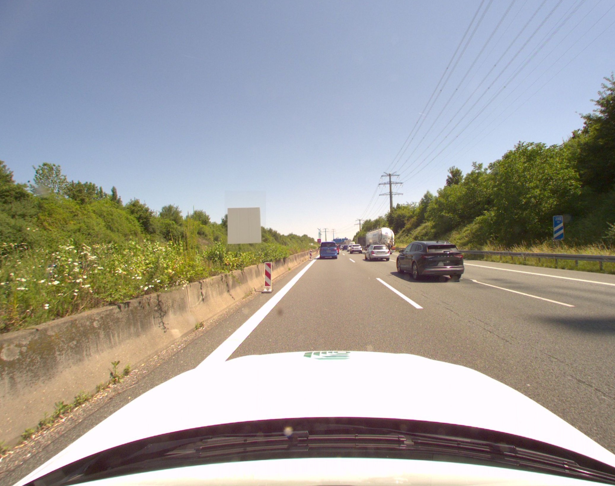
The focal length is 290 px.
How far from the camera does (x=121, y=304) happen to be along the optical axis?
3879mm

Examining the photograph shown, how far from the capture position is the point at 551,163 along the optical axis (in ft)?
74.4

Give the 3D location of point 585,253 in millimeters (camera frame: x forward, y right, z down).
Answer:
(14972, 15360, 570)

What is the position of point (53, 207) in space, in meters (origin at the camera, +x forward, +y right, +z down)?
(29.15, -24.36, -3.37)

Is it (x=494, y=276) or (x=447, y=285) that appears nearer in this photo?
(x=447, y=285)

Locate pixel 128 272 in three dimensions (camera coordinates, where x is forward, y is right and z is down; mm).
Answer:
(4683, -2795, 451)

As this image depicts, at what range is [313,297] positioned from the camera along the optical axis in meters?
8.39

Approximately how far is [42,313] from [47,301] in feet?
0.63

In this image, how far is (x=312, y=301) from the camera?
7788 millimetres

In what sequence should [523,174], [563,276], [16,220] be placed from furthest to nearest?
[16,220]
[523,174]
[563,276]

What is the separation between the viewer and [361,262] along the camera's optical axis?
24.0 metres

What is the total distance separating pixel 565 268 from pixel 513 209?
443 inches

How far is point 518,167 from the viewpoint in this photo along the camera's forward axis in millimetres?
22915

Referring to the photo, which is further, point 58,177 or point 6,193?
point 58,177

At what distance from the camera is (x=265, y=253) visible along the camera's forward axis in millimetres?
12495

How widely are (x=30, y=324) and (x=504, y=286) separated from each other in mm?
11188

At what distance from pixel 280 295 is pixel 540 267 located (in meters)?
15.8

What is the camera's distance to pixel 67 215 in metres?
30.3

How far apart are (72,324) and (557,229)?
23.3 m

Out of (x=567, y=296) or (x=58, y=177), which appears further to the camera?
(x=58, y=177)

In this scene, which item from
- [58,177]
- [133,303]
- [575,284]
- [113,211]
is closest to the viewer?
[133,303]

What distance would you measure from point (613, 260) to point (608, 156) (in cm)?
1499

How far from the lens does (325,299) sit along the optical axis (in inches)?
319
